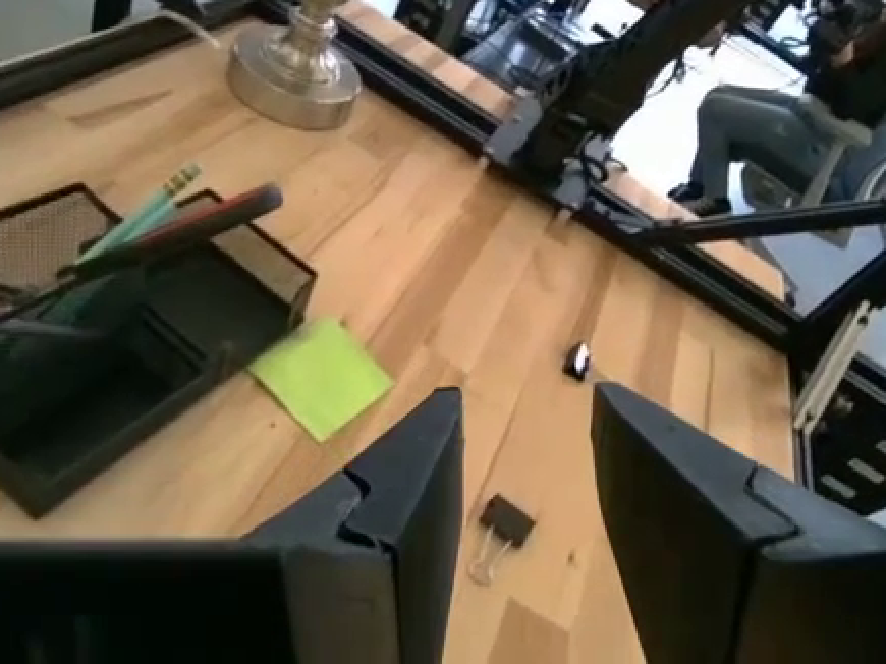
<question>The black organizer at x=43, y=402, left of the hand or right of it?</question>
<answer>The answer is left.</answer>
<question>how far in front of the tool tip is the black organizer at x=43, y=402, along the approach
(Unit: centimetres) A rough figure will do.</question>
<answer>22 centimetres in the pointing direction.</answer>
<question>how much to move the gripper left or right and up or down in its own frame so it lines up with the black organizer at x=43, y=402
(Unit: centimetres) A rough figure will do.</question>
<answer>It's 24 centimetres left and 12 centimetres down.</answer>
